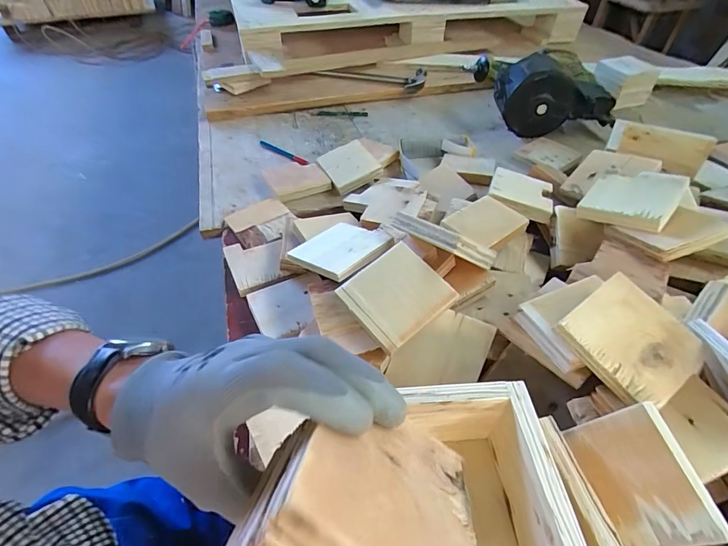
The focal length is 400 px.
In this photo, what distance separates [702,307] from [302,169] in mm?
554

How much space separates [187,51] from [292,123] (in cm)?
182.8

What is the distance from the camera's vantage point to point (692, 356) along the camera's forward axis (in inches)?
12.34

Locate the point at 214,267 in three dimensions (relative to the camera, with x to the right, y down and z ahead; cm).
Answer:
(-55.7, -2.1, 148.5)

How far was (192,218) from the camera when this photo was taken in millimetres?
1466

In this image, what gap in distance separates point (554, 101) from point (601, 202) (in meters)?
0.337

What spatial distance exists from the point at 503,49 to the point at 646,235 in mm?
828

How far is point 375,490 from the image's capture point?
0.170 metres

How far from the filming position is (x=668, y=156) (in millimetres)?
642

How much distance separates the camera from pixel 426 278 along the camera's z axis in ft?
1.305

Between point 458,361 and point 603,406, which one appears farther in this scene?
point 458,361

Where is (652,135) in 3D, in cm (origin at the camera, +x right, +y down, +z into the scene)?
(46.5, -22.1, 64.3)

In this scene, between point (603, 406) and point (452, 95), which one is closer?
point (603, 406)

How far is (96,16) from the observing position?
210.2cm

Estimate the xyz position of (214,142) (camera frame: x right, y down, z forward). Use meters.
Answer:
(-0.273, -0.238, 0.730)

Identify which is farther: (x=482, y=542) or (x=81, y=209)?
(x=81, y=209)

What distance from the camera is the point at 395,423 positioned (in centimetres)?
20.6

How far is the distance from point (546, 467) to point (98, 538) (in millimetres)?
385

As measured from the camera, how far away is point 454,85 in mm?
922

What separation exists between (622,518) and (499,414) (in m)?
0.101

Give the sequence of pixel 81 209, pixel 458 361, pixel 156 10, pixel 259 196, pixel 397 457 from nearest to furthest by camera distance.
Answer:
pixel 397 457 → pixel 458 361 → pixel 259 196 → pixel 81 209 → pixel 156 10

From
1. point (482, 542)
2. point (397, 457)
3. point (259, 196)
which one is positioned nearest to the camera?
point (397, 457)

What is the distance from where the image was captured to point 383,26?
0.985 metres
